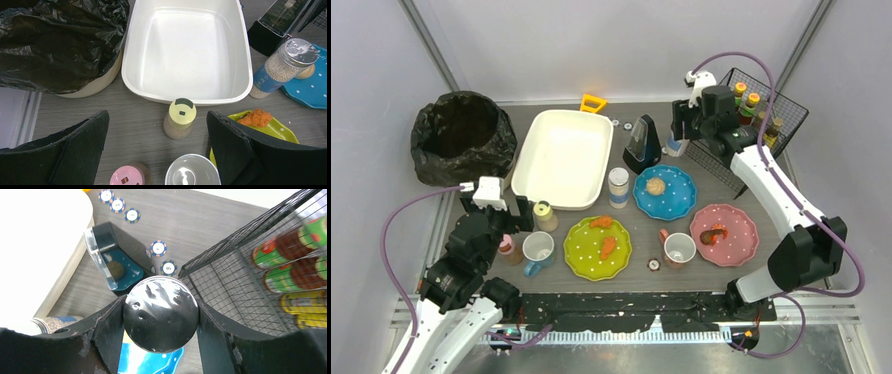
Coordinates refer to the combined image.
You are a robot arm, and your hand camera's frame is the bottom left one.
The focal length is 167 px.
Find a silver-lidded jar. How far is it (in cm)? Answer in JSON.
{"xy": [161, 319], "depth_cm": 11.8}
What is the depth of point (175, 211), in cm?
42.8
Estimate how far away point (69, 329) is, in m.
0.075
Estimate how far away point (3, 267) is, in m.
0.396
